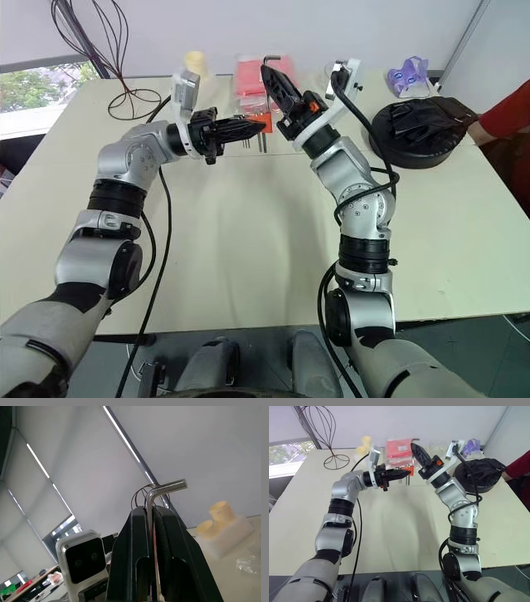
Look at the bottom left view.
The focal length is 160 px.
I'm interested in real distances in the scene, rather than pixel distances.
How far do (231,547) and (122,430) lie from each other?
84.4 cm

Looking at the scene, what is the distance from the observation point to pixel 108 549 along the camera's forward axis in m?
0.192

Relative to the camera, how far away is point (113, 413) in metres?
0.950

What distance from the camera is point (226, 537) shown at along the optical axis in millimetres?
470

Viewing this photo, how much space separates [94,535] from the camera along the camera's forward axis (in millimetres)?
179

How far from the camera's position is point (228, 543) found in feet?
1.524

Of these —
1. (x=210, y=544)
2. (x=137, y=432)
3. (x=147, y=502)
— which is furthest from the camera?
(x=137, y=432)

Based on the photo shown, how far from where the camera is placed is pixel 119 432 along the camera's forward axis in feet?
3.280

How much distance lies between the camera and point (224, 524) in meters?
0.493

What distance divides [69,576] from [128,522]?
11.9 centimetres

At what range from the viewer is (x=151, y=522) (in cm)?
8.1

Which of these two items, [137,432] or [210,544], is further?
[137,432]

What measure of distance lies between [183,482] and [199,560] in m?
0.043

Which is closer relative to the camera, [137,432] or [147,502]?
[147,502]

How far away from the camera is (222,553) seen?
1.493ft

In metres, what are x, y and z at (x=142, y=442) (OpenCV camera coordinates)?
(0.077, -0.334, 0.879)

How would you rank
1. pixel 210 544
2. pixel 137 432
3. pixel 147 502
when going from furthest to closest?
pixel 137 432
pixel 210 544
pixel 147 502

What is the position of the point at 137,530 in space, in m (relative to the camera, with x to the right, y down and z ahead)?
(0.004, 0.011, 0.071)

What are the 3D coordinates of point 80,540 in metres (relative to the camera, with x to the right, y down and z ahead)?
(-0.051, 0.038, 0.170)

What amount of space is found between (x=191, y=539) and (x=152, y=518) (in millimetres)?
22

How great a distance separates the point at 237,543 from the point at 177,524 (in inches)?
19.48
